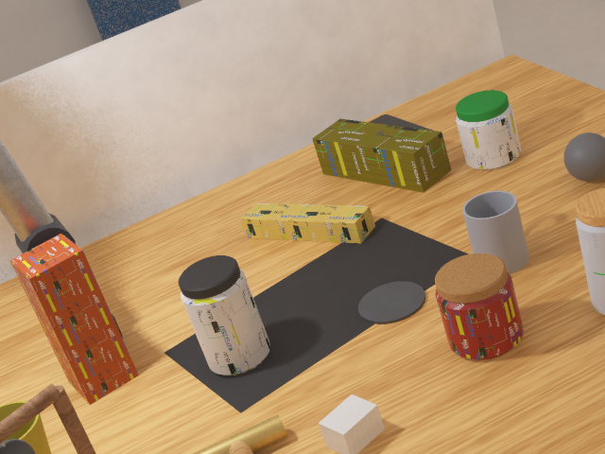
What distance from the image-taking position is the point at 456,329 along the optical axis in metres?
1.218

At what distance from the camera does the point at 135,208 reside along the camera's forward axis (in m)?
1.854

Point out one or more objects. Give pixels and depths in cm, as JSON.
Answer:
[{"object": "box", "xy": [75, 317], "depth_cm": 133.6}]

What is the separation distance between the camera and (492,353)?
121.8 cm

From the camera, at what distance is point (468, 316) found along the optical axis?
1197 millimetres

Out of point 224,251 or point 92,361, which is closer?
point 92,361

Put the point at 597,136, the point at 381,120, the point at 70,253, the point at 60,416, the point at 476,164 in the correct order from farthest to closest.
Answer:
the point at 381,120 → the point at 476,164 → the point at 597,136 → the point at 70,253 → the point at 60,416

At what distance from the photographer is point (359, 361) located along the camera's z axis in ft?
4.251

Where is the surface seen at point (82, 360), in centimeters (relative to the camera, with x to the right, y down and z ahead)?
(-27.2, 16.6, 135.8)

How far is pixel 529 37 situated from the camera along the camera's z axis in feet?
14.161

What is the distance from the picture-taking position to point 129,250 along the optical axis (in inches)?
67.98

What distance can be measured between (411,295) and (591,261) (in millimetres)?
257

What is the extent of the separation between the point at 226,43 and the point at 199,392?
0.693m

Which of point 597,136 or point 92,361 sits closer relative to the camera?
point 92,361

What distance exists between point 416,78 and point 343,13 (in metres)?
0.193

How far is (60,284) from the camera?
131.3cm

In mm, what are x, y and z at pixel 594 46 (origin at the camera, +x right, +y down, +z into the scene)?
(1081, -667, 4058)

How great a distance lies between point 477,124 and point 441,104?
0.978ft
